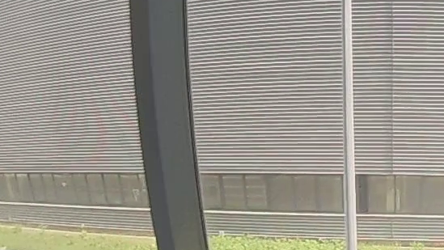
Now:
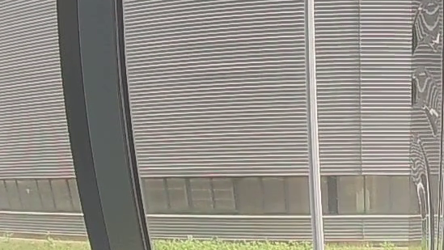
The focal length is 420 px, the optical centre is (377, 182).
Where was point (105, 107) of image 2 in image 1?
[160, 100]
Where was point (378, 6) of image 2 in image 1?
[410, 8]
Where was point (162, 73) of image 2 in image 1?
[204, 70]
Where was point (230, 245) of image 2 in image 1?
[274, 228]
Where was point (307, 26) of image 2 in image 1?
[344, 26]
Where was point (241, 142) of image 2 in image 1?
[286, 132]
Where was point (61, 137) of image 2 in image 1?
[115, 128]
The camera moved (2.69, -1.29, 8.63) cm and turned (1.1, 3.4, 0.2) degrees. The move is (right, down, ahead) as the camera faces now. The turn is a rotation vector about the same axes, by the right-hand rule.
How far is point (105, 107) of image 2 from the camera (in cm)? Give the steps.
Match in image 1: (160, 100)
Lens distortion: too large to triangulate
Depth ≈ 89.8 cm
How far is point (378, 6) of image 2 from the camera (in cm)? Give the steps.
Match in image 1: (410, 8)
Lens distortion: too large to triangulate
Depth ≈ 92.2 cm
